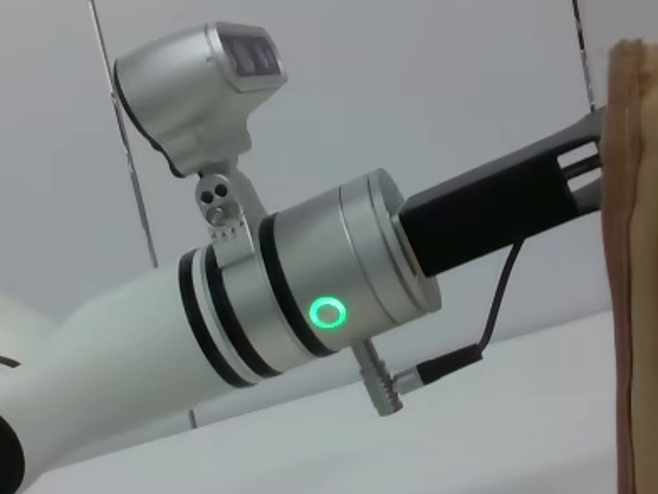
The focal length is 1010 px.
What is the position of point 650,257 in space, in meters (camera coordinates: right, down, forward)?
(0.079, 0.003, 0.257)

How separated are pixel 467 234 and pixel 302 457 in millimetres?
307

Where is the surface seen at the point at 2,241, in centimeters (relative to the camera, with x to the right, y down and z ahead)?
(-25.0, -0.5, 76.9)

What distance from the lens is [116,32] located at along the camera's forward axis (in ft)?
2.568

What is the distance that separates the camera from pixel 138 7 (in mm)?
787

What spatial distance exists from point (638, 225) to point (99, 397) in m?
0.252

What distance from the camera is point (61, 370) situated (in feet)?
1.411

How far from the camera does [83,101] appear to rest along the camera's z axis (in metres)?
0.778

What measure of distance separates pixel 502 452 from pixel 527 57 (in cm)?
39.4

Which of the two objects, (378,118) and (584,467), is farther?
(378,118)

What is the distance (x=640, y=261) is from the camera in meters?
0.262

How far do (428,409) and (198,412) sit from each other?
199 mm

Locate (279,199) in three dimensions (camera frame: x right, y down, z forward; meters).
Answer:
(-0.040, -0.039, 0.824)

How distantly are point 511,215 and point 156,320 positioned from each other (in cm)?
15.1

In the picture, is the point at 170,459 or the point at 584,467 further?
the point at 170,459

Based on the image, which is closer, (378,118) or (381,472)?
(381,472)

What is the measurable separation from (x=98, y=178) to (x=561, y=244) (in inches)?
15.72

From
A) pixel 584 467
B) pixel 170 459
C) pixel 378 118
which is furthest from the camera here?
pixel 378 118

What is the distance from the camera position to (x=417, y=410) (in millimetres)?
725

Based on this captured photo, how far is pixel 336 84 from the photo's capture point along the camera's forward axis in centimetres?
83.3

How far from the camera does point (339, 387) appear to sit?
0.836m

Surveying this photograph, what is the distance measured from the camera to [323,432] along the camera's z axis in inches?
28.33

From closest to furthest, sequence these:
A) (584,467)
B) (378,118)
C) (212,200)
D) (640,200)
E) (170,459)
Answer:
(640,200)
(212,200)
(584,467)
(170,459)
(378,118)
